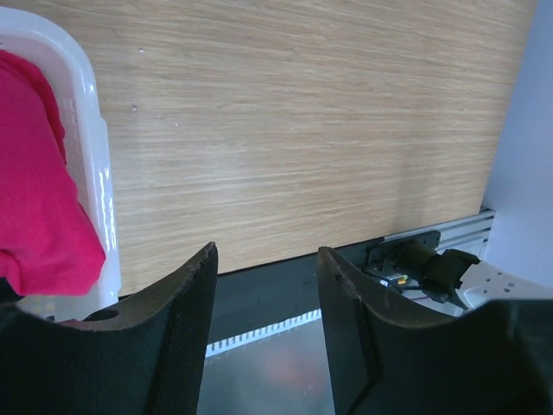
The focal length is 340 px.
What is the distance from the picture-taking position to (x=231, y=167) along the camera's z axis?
413mm

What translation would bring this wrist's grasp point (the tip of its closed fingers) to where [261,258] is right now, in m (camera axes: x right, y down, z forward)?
(-0.019, 0.051, 0.334)

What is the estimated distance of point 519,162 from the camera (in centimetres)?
72.6

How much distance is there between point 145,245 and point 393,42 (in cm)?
43.2

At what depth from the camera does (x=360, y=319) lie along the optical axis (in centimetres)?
7.9

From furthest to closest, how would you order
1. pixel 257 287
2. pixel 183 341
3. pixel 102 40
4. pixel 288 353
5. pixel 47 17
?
pixel 288 353 → pixel 257 287 → pixel 102 40 → pixel 47 17 → pixel 183 341

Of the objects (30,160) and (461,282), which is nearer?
(30,160)

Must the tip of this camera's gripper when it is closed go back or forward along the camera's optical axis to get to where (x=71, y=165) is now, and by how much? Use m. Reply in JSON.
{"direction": "forward", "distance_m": 0.111}

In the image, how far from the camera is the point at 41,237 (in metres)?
0.23

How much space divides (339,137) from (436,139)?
22.5cm

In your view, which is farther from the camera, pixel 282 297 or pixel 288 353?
pixel 288 353

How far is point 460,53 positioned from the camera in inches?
21.96

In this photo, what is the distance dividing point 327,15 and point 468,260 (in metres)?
0.41

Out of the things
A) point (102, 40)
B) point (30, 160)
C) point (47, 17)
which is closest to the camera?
point (30, 160)

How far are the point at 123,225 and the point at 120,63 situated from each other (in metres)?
0.17

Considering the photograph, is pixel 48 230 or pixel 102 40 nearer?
pixel 48 230

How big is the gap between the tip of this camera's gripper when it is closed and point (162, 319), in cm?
7.9

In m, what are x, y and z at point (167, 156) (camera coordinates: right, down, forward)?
(-0.121, -0.057, 0.371)

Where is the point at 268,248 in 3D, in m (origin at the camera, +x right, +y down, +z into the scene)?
(-0.013, 0.055, 0.483)

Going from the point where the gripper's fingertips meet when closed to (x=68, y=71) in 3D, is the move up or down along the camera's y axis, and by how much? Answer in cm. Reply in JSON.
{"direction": "up", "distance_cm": 10.9}

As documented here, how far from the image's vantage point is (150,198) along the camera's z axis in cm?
37.6

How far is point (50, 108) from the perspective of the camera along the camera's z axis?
0.821 feet

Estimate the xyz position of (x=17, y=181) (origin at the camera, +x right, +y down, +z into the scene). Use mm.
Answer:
(-165, -17, 214)

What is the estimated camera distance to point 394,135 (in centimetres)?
53.9

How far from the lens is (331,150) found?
0.48m

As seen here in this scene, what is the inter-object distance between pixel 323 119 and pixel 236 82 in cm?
13.6

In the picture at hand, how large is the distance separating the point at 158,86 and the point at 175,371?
0.32m
